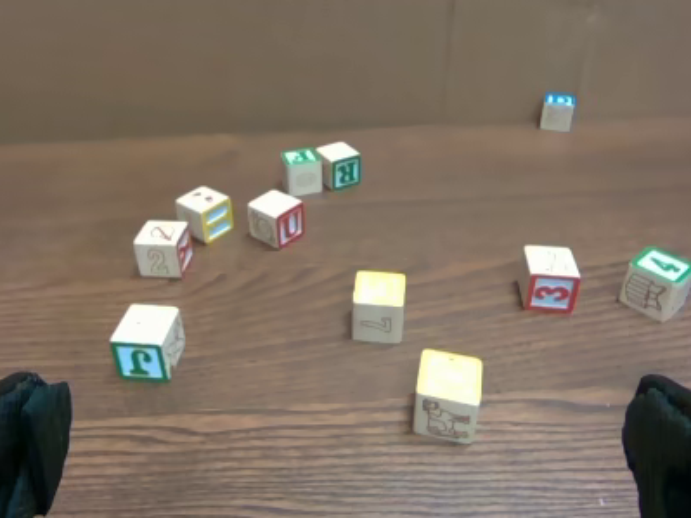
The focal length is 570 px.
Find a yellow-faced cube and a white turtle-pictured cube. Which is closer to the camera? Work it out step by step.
Yellow-faced cube: pixel (449, 380), depth ≈ 27.4 cm
White turtle-pictured cube: pixel (148, 336), depth ≈ 30.4 cm
Comparison: 27.4 < 30.4
Closer to the camera: yellow-faced cube
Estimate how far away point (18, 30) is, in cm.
58.8
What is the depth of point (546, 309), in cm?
35.8
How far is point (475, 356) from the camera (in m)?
0.328
